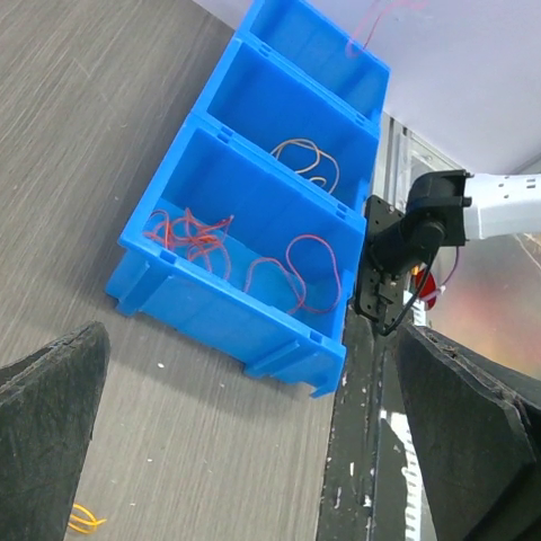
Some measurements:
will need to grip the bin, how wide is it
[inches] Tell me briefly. I'd put it at 6.8 in.
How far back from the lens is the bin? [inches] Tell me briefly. It's roughly 14.9 in from the lens.
